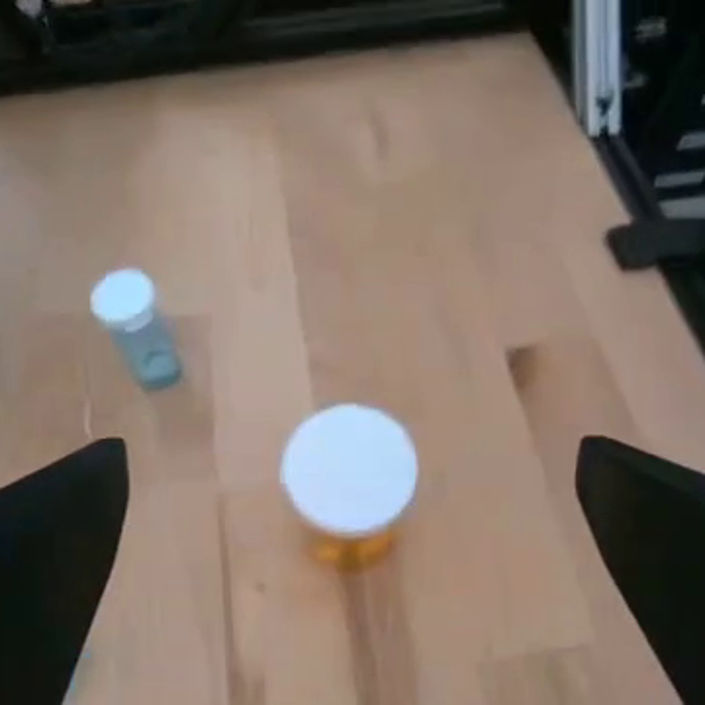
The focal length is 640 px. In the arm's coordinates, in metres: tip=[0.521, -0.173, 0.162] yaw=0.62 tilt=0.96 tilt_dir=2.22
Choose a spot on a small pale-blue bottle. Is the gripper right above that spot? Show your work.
Small pale-blue bottle: pixel (134, 326)
Where the gripper would land: (346, 649)
Error right in the picture: about -0.082 m
Error up in the picture: about 0.112 m
Picture right, in the arm's axes = (cos(yaw), sin(yaw)) = (cos(0.62), sin(0.62)) = (0.814, 0.581)
Picture up, in the arm's axes = (-sin(yaw), cos(yaw)) = (-0.581, 0.814)
Move = error right * picture right + error up * picture up = -0.082 * (0.814, 0.581) + 0.112 * (-0.581, 0.814) = (-0.132, 0.044) m
New position = tip + move = (0.521, -0.173) + (-0.132, 0.044) = (0.389, -0.129) m
Length of the move = sqrt((-0.132)^2 + 0.044^2) = 0.139 m
Lined up (within 0.02 m)? 0.139 >= 0.02, so no
